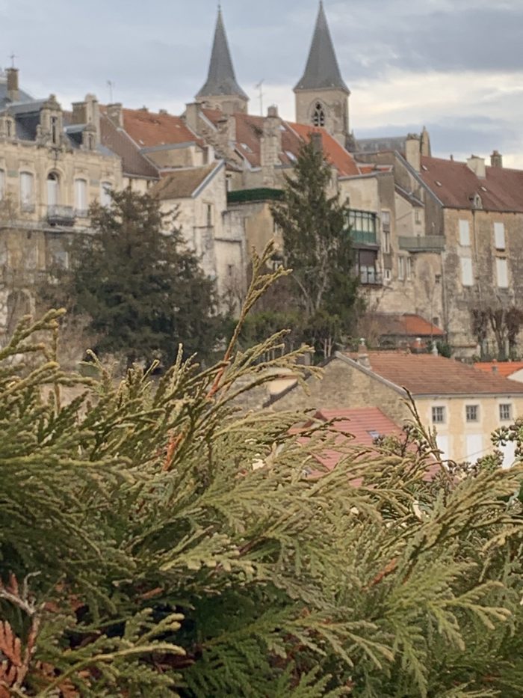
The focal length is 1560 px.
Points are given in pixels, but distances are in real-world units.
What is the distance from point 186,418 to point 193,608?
0.52m

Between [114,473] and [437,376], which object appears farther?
[437,376]

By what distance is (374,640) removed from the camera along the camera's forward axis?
3.67m

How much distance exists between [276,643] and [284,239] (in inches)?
2875

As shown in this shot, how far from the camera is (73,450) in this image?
3.49 m

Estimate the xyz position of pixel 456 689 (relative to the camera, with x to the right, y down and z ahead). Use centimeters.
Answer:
(47, 82, 376)

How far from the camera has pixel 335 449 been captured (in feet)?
14.0

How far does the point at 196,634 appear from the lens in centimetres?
367

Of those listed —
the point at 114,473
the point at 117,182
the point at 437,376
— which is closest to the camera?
the point at 114,473

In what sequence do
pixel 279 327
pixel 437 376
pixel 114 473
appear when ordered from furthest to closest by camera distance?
pixel 279 327, pixel 437 376, pixel 114 473

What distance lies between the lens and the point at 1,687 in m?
3.17

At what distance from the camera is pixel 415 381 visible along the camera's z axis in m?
43.7

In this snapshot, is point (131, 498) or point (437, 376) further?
point (437, 376)

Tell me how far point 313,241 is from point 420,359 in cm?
2939

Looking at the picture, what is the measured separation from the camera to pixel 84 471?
3.27m

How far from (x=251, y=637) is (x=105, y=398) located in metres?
0.67

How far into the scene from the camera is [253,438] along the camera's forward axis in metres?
4.22

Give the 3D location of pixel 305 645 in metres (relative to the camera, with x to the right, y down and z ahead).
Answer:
(0.10, 0.69, 3.65)

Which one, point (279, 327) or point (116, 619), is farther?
point (279, 327)

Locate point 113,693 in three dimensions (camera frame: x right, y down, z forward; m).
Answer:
(-0.31, 0.73, 3.31)

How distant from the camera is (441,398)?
143ft

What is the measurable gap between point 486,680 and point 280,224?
72.8m

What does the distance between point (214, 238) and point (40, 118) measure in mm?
11203
